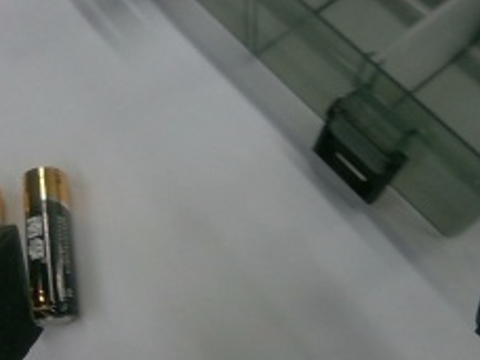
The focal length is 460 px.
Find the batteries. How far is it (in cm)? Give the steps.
Pixel: (47, 241)
Edges: (44, 166), (55, 318)
Size in pixels = sqrt((55 - 44)^2 + (318 - 166)^2) = 152 px
Actual size ≈ 4.8 cm
Distance = focal length * actual size / size in pixels = 460 * 4.8 / 152 = 14.5 cm
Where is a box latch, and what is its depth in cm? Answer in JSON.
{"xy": [358, 150], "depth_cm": 13.2}
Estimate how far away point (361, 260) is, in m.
0.141
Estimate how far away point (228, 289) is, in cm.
14.1
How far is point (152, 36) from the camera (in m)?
0.173
